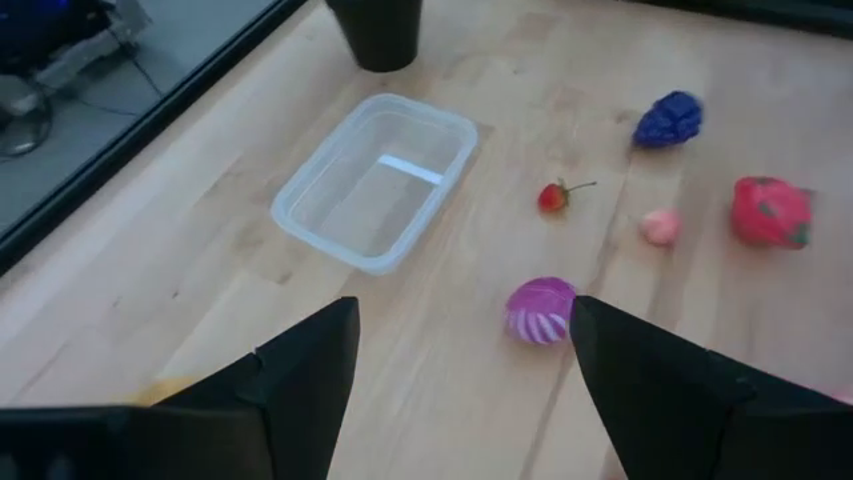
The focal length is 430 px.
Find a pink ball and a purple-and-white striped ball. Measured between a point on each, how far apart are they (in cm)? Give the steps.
Pink ball: pixel (661, 222), depth ~ 35.6 cm
Purple-and-white striped ball: pixel (537, 315), depth ~ 29.8 cm
Difference across the image ~ 13.6 cm
Depth difference = 35.6 - 29.8 = 5.8 cm
Straight-line distance = sqrt(difference across the image**2 + depth difference**2) = sqrt(13.6**2 + 5.8**2) = 14.8 cm
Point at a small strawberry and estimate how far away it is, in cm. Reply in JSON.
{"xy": [555, 194], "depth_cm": 38.6}
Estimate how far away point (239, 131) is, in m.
0.485
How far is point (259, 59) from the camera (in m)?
0.556
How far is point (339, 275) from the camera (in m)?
0.377
